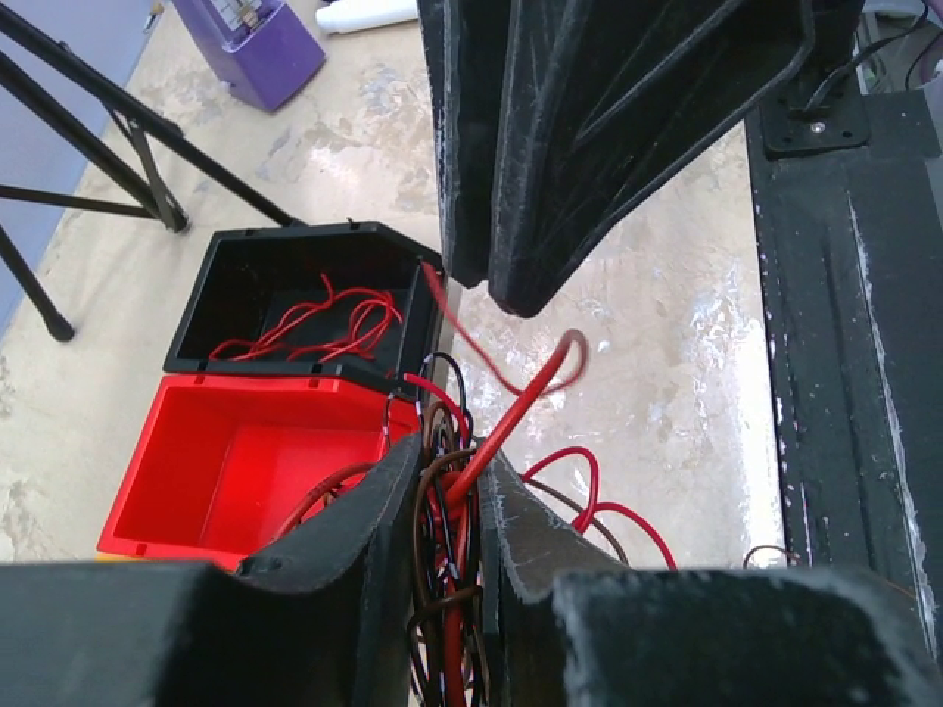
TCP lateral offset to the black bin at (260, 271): 17 centimeters left
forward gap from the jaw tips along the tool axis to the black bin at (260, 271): 29 centimeters
